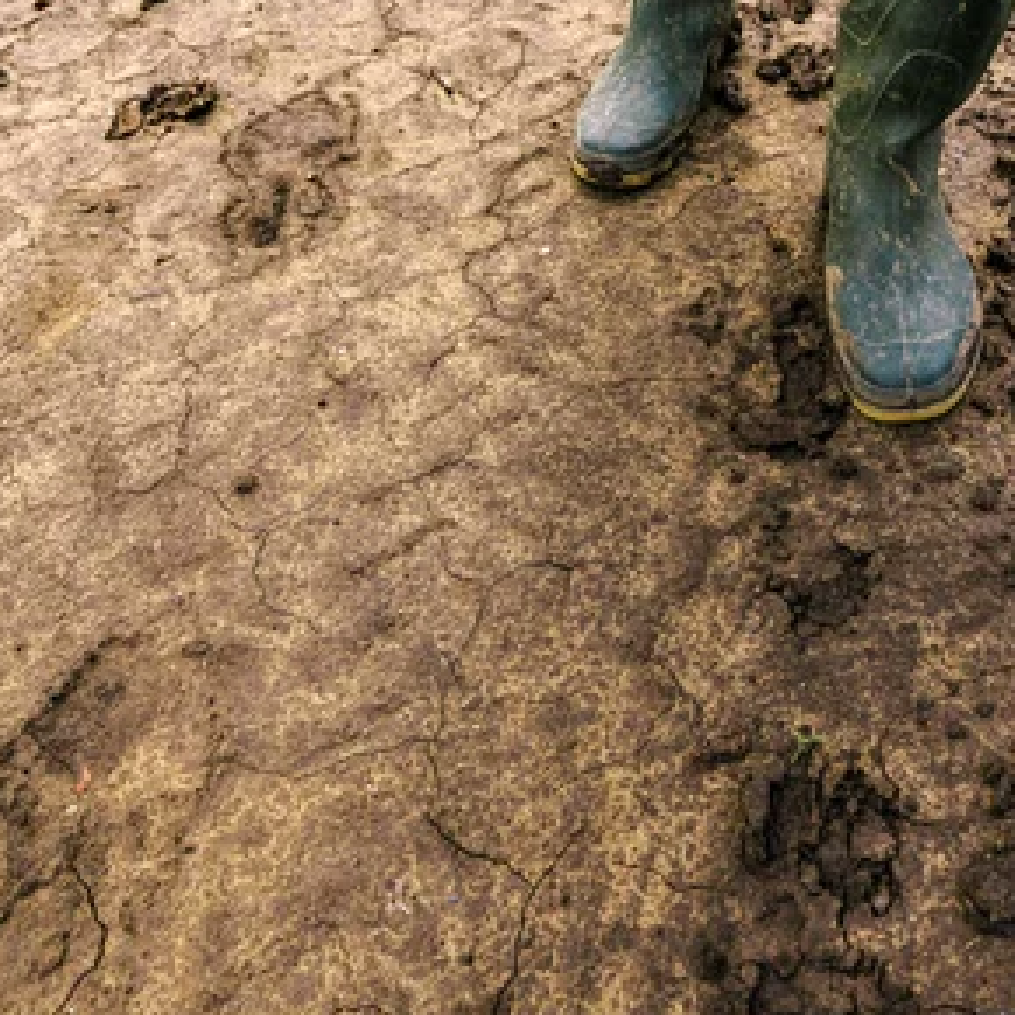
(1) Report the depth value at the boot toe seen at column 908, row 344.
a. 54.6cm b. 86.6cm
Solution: b
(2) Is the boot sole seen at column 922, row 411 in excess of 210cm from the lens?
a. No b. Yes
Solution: a
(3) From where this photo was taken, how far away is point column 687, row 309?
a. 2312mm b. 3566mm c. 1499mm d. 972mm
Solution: d
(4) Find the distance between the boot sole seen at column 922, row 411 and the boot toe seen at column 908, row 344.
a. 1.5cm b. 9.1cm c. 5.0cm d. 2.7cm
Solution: c
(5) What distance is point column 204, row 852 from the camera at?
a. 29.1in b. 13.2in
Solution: a
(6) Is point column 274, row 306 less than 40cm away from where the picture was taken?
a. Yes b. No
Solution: b
